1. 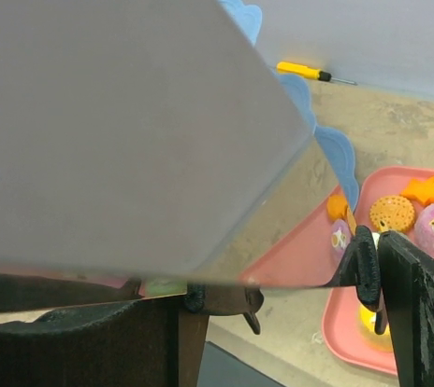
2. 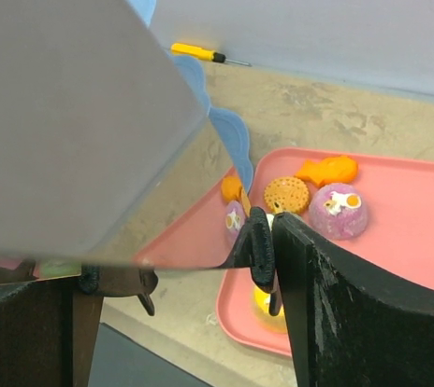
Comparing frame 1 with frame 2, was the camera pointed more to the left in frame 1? yes
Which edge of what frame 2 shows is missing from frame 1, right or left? right
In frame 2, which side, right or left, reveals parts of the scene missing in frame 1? right
